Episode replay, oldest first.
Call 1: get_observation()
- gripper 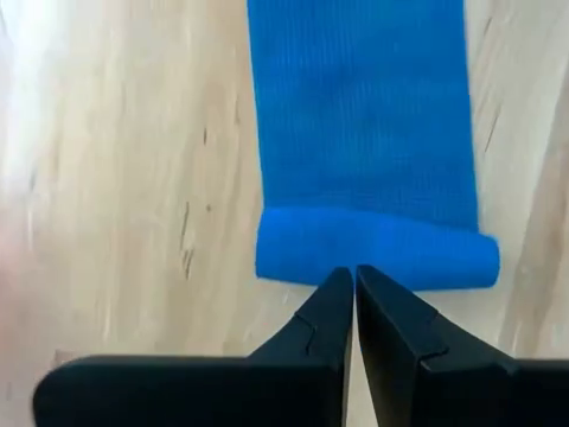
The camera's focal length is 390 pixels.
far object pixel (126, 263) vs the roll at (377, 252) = pixel (126, 263)
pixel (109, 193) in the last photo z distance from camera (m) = 0.204
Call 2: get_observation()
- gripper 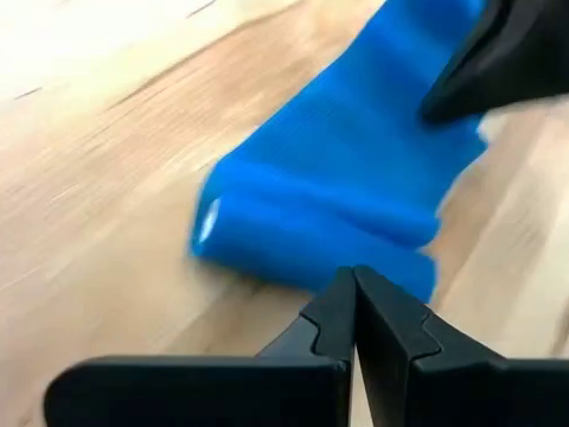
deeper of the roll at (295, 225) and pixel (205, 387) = roll at (295, 225)
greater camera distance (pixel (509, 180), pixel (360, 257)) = pixel (509, 180)
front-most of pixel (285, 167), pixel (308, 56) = pixel (285, 167)
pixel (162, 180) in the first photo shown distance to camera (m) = 0.199
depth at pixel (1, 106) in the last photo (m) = 0.156
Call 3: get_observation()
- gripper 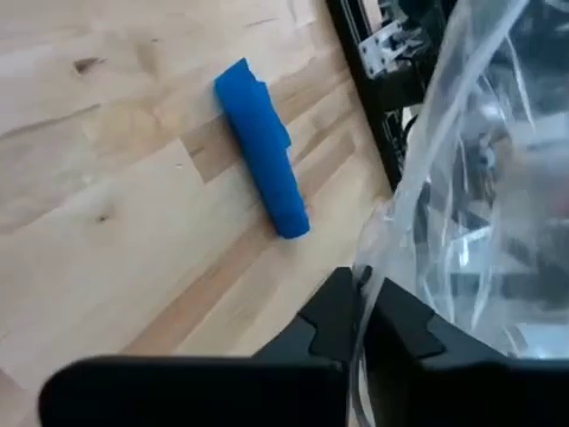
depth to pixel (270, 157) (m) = 0.358
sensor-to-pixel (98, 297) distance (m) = 0.263
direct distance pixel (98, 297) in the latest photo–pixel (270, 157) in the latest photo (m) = 0.180
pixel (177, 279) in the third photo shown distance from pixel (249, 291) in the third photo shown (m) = 0.079
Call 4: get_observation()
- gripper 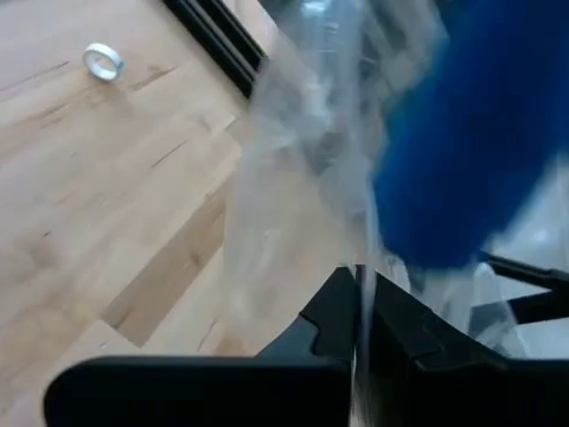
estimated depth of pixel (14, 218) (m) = 0.314
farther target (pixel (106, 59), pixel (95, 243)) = pixel (106, 59)
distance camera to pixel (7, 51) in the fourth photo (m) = 0.358
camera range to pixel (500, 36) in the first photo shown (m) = 0.170
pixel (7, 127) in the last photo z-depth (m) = 0.335
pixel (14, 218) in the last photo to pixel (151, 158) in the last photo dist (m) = 0.132
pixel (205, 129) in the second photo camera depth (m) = 0.181
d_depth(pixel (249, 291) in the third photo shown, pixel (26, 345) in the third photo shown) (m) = 0.132
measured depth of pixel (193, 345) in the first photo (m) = 0.203
